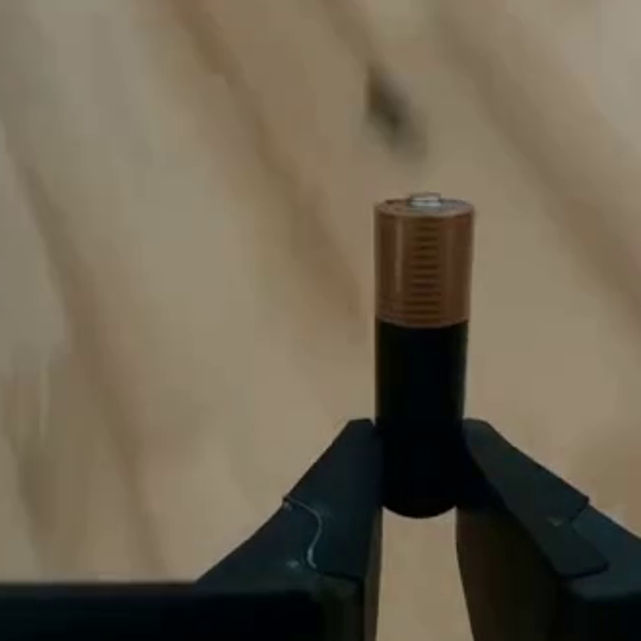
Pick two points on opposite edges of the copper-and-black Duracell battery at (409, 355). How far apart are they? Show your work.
Physical size ≈ 1.3 cm
Edge pixels: (375, 355), (465, 355)
Size in pixels = 465 − 375 = 90 px
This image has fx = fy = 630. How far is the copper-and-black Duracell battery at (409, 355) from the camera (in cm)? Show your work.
Distance from the camera = focal length × physical size / size in pixels = 630 × 1.3 / 90 = 9.1 cm
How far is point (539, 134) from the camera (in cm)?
36.4
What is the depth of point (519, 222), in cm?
34.1
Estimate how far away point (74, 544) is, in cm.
28.4
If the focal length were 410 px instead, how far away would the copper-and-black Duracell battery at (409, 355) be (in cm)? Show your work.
Distance from the camera = focal length × physical size / size in pixels = 410 × 1.3 / 90 = 5.9 cm
